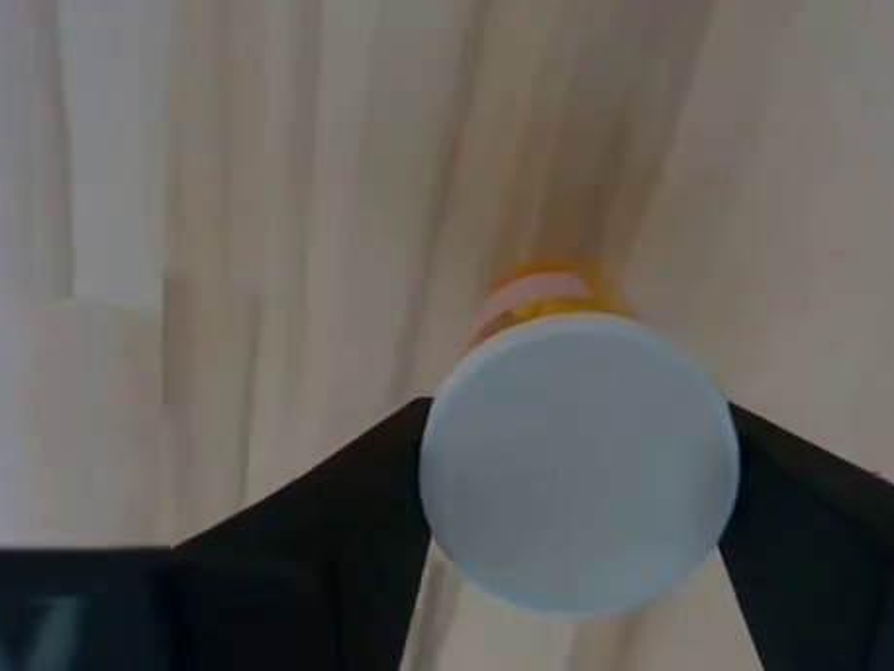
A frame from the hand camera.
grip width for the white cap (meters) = 0.044
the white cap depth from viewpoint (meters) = 0.086
